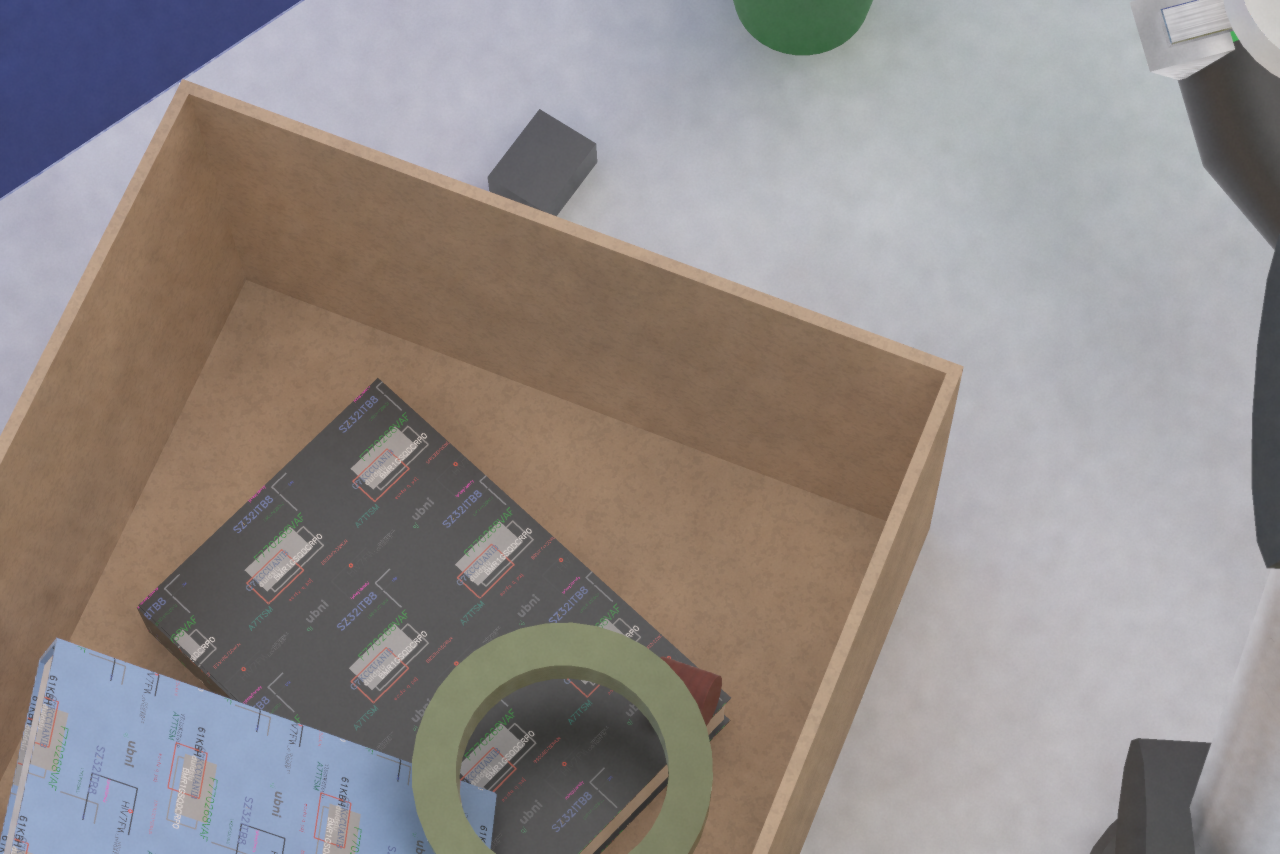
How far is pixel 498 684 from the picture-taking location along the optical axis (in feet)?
3.875

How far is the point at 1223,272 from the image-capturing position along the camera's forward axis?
1.342m

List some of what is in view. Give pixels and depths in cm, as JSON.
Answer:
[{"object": "block", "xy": [544, 165], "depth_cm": 134.4}]

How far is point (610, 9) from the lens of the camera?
1.389 meters

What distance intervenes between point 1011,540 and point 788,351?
0.548ft

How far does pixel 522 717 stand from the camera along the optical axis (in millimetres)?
1242

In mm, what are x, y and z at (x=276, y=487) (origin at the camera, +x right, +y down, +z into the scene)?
(-141, 23, 1277)

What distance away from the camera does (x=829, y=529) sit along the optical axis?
1.301 meters

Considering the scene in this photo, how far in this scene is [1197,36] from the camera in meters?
1.136

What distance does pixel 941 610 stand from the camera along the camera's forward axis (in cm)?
129.2

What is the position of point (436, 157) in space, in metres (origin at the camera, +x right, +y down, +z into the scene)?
(-0.084, -0.112, 1.365)

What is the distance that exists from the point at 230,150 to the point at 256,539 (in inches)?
6.05

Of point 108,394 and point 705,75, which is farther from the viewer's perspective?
point 705,75

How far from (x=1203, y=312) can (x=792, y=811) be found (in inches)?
12.83

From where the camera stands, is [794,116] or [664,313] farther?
[794,116]

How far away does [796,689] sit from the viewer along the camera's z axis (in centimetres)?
127.8

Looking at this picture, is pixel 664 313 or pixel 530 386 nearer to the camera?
pixel 664 313

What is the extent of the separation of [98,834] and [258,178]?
0.261 m
